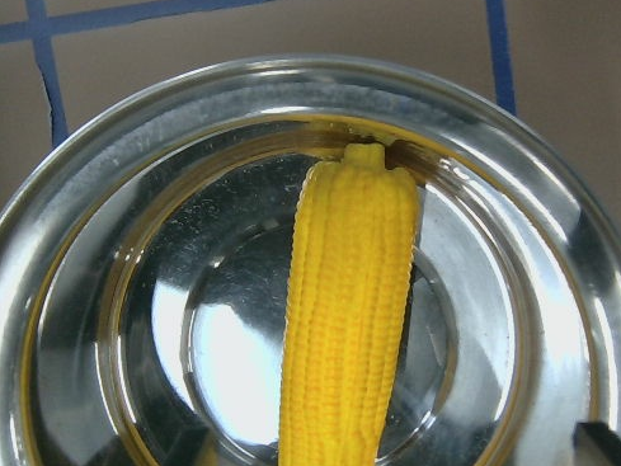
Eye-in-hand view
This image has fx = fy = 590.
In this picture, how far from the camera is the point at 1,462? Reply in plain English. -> The point at 1,462 sits 21.3 centimetres from the camera.
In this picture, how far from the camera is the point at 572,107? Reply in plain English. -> The point at 572,107 sits 31.1 centimetres from the camera.
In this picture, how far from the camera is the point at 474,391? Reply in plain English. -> The point at 474,391 sits 28.5 centimetres from the camera.
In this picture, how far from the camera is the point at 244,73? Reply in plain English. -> The point at 244,73 sits 18.7 centimetres from the camera.
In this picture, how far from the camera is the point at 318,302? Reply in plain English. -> The point at 318,302 sits 23.5 centimetres from the camera.
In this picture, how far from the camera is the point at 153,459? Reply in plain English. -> The point at 153,459 sits 28.2 centimetres from the camera.
